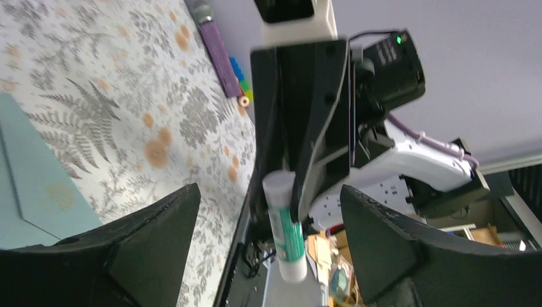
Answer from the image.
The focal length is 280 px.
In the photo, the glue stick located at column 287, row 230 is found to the right of the gripper.
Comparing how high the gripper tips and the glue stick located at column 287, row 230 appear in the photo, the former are higher.
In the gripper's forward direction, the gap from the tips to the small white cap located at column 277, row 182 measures 1.0 cm.
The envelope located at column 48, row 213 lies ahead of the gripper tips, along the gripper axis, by 4.8 cm.
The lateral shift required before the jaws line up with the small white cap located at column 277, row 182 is 0.5 cm right.
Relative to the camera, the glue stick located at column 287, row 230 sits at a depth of 16.7 cm.
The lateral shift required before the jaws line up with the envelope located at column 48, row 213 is 22.1 cm left.
